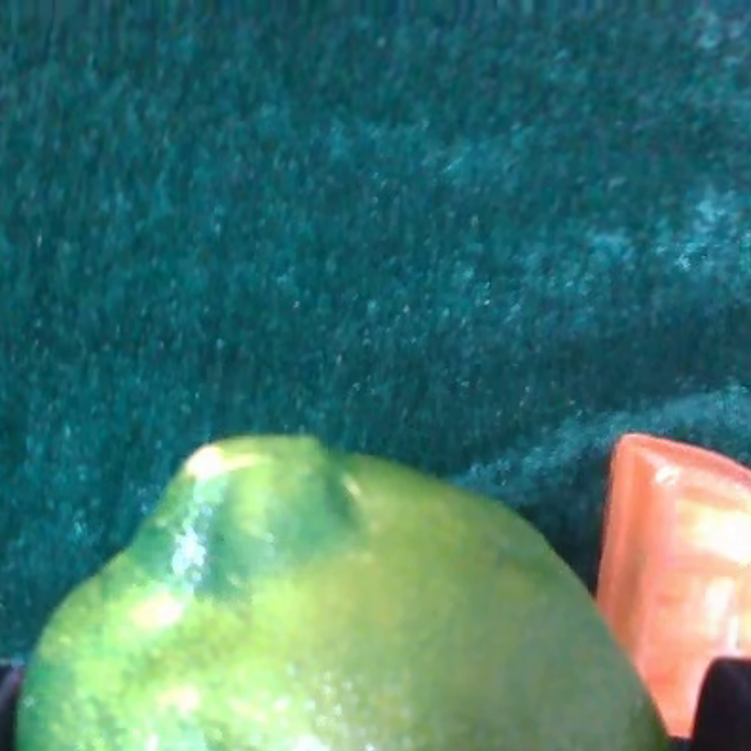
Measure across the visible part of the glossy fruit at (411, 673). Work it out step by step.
Physical size ≈ 5.5 cm
Opposite edges: (25, 673), (632, 673)
Apparent size = 632 − 25 = 607 px
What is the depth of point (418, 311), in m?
0.301
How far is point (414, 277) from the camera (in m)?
0.299
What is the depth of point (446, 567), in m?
0.097
